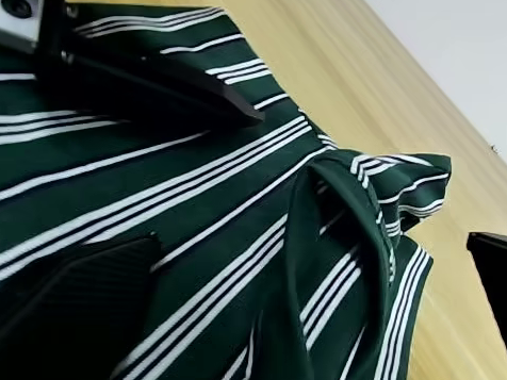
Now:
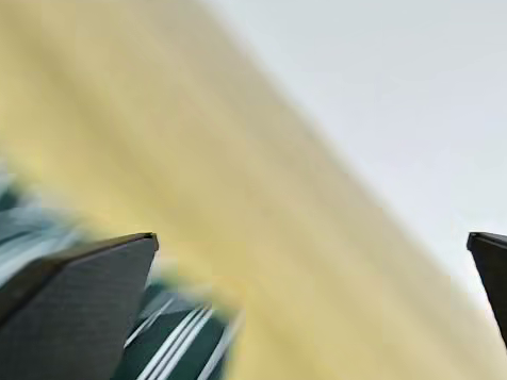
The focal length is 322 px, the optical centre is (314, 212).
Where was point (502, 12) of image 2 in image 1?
out of view
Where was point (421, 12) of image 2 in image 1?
out of view
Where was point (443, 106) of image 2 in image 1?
out of view
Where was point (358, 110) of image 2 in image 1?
out of view
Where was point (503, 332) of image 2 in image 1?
on the gripper
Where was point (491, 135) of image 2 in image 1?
out of view
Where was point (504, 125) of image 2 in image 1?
out of view
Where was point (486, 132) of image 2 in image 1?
out of view
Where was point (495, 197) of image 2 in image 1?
out of view
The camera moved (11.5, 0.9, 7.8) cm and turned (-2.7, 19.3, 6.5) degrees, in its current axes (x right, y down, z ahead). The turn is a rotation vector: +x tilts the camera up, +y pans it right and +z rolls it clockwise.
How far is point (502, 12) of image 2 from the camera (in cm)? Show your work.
Same point in image 1: out of view, so can't triangulate
Estimated depth ≈ 51.5 cm
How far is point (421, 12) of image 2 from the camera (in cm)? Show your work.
Same point in image 1: out of view, so can't triangulate
Estimated depth ≈ 55.4 cm
